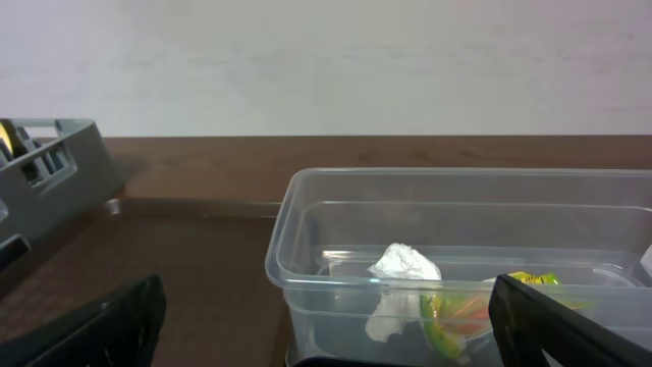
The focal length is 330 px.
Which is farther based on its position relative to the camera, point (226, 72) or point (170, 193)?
point (226, 72)

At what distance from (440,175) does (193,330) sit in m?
0.249

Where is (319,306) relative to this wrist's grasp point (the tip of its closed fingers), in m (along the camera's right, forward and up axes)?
(-0.002, 0.105, -0.040)

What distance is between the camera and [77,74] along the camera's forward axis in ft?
1.998

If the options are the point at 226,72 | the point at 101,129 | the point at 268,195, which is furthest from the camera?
the point at 101,129

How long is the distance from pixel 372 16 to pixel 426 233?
1.164 feet

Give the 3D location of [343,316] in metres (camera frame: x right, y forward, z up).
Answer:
(0.013, 0.204, -0.083)

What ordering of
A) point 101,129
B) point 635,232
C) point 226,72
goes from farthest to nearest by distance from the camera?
point 101,129, point 226,72, point 635,232

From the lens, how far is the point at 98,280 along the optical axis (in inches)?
13.01

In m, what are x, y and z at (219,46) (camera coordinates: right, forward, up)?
(-0.173, 0.552, 0.228)

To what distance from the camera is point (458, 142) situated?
572mm

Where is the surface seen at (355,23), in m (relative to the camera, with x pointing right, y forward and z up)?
(0.050, 0.512, 0.246)

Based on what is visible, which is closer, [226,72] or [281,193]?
[281,193]

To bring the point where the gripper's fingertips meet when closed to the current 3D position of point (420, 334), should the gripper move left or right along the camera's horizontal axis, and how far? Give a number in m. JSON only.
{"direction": "right", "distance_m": 0.067}

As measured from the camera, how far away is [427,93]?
55.9cm

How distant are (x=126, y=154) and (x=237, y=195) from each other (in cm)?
28.4

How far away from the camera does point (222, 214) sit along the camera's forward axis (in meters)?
0.421

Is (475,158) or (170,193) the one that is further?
(475,158)

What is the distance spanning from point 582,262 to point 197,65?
1.979 feet

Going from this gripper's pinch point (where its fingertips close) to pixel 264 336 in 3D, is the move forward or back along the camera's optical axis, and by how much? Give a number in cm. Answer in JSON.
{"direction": "forward", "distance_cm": 17.3}

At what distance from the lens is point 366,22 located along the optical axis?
510 millimetres

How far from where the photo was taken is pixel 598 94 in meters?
0.534

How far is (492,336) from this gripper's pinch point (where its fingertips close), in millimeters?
197

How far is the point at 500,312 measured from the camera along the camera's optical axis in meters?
0.085

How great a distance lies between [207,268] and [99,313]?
278 millimetres

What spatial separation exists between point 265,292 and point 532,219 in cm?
25.8

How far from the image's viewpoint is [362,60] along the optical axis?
1.773 ft
